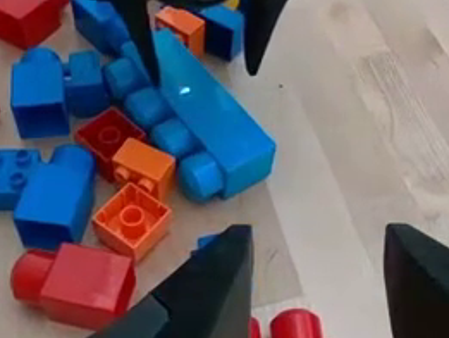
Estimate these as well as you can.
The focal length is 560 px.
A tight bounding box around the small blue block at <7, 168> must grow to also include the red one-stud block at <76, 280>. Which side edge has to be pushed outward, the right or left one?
Right
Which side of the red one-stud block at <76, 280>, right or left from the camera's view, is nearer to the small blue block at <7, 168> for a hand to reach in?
Left
